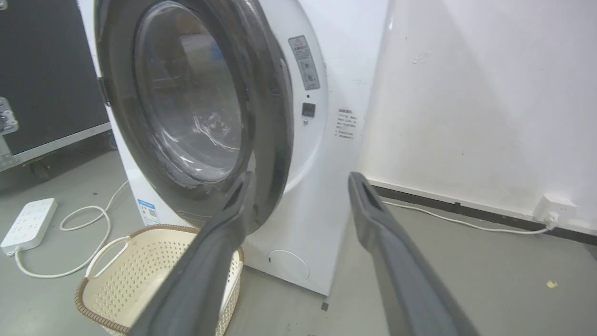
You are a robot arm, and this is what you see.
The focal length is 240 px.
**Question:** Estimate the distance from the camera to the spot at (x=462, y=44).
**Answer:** Seen from the camera, the spot at (x=462, y=44) lies at a depth of 68.8 centimeters.

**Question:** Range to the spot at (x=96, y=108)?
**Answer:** The spot at (x=96, y=108) sits 107.2 centimeters from the camera.

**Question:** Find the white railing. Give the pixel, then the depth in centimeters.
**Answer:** I'd need a view that shows the white railing, and this one doesn't.

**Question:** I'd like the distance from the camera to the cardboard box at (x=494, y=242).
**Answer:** I'd need a view that shows the cardboard box, and this one doesn't.

